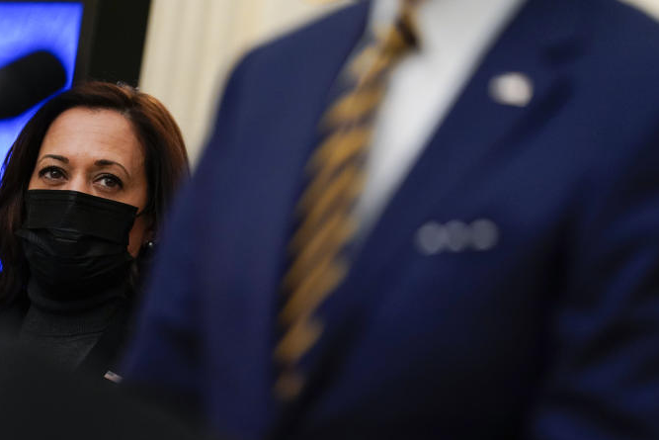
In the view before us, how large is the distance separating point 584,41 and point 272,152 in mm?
271

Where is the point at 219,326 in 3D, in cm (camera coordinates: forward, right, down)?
(199, -9, 8)

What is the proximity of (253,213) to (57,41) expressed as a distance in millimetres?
4418

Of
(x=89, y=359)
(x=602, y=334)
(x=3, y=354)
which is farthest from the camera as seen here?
(x=89, y=359)

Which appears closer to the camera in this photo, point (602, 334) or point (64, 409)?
point (64, 409)

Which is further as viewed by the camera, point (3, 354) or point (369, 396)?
point (369, 396)

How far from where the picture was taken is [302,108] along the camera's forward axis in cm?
207

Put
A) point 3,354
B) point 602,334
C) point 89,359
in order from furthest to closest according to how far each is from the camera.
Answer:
point 89,359 > point 602,334 > point 3,354

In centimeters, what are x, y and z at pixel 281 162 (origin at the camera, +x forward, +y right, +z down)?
(200, -4, -4)

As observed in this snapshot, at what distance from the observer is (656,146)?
177cm

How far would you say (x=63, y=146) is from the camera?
20.4 feet

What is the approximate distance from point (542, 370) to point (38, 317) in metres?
4.45

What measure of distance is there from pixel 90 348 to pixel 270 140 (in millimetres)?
3950

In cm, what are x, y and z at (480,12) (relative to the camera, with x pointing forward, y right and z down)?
(197, 12, -16)

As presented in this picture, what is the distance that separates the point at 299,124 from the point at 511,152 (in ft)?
0.83

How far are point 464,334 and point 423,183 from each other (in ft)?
0.41

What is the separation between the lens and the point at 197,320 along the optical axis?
212 cm

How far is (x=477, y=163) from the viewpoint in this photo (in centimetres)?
183

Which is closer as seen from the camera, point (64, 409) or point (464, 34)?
point (64, 409)

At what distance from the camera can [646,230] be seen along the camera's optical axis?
5.62 ft

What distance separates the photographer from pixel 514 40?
1.93 metres

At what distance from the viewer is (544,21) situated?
1943 mm

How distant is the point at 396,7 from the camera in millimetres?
2123
